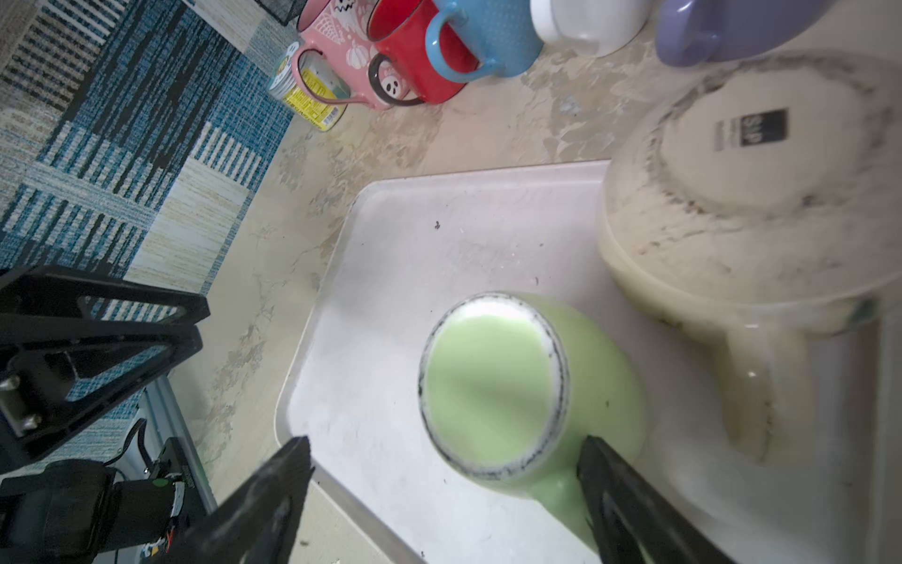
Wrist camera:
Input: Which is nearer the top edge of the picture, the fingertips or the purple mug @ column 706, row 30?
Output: the purple mug @ column 706, row 30
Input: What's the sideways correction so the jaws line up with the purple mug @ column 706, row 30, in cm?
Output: right by 15.4 cm
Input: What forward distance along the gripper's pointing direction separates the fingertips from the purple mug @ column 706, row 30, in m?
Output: 0.161 m
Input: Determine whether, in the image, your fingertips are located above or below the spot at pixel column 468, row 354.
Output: below
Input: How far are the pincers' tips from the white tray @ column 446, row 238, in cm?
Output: 20.3 cm
